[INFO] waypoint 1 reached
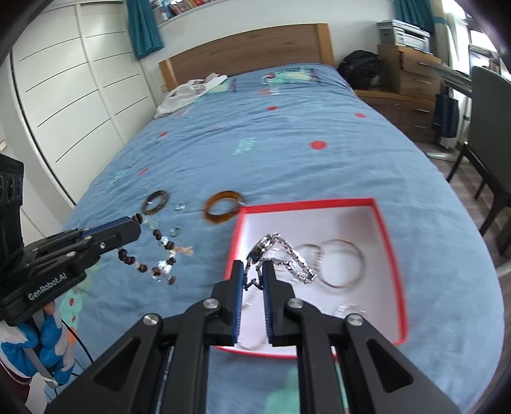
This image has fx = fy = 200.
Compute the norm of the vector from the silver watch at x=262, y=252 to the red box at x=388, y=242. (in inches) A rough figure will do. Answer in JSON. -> {"answer_in": 7}
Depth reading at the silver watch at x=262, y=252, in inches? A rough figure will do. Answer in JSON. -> {"answer_in": 5}
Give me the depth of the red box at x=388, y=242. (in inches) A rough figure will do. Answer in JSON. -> {"answer_in": 8}
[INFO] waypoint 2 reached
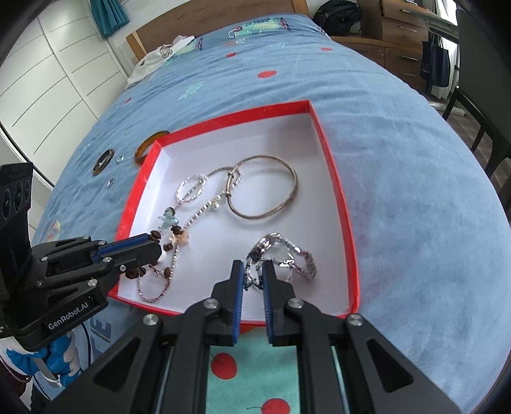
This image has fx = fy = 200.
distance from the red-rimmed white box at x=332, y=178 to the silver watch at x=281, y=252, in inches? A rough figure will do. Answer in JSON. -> {"answer_in": 3}
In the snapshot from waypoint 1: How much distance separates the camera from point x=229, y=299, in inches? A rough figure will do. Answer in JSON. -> {"answer_in": 3}
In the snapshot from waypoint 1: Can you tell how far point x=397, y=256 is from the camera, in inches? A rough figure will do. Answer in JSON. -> {"answer_in": 8}
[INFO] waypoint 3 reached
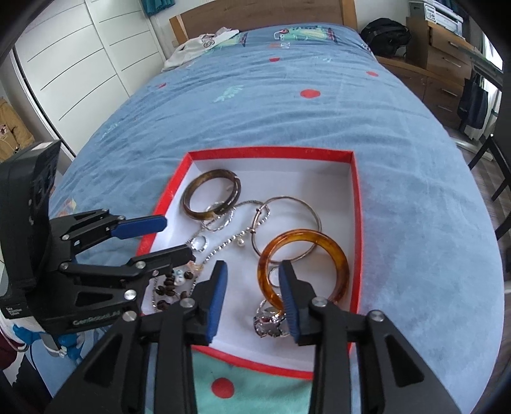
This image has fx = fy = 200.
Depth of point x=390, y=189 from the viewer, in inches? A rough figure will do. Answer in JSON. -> {"answer_in": 7}
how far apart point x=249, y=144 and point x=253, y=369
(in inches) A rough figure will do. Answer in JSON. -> {"answer_in": 11}
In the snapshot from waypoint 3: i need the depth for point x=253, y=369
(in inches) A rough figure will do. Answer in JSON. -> {"answer_in": 4}
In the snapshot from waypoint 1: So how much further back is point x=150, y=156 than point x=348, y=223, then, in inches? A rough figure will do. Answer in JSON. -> {"answer_in": 15}
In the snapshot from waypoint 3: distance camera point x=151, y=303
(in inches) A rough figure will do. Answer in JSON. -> {"answer_in": 7}
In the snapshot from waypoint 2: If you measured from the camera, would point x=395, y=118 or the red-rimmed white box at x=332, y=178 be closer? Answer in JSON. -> {"answer": "red-rimmed white box at x=332, y=178"}
